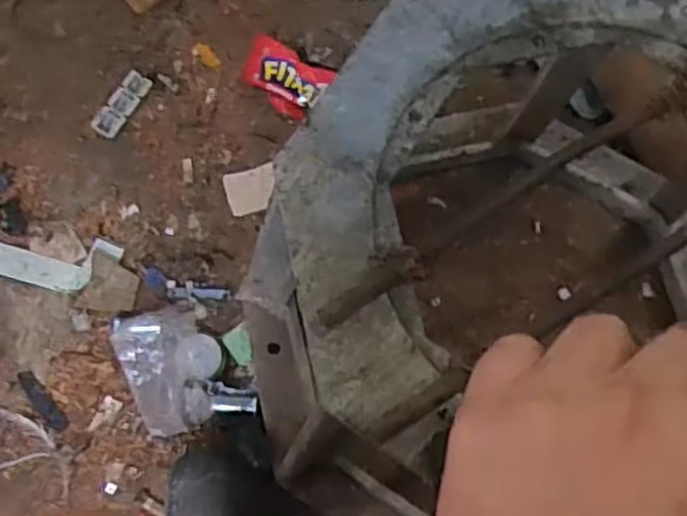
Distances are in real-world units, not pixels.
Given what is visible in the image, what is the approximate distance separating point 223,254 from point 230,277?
0.091 feet

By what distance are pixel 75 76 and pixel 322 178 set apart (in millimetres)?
559

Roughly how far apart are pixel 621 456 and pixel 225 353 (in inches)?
25.76

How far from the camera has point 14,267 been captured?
82.7 centimetres

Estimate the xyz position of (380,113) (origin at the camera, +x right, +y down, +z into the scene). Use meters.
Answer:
(0.024, -0.097, 0.511)

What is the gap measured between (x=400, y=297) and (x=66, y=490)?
47.5 centimetres

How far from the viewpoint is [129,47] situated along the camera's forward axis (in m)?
0.934

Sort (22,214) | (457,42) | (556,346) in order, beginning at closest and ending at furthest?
1. (556,346)
2. (457,42)
3. (22,214)

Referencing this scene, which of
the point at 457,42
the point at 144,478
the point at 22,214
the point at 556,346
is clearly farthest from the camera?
the point at 22,214

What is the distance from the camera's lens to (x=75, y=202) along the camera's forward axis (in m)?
0.865

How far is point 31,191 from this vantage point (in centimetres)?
86.4

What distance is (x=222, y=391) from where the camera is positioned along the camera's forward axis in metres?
0.798

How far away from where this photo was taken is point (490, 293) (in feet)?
2.704

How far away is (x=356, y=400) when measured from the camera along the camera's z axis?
1.475ft

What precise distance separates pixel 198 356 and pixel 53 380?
0.519 ft

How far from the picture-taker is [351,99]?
51.4cm

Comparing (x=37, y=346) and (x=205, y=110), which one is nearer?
(x=37, y=346)

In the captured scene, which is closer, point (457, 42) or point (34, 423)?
point (457, 42)

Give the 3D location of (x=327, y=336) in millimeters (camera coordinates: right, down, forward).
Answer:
(-10, 48, 462)

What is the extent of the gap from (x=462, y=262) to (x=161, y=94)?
0.416 meters

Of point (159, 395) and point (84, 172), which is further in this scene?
point (84, 172)

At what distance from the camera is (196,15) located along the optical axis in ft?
3.121

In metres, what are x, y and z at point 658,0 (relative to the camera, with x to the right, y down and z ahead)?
(0.218, -0.178, 0.540)
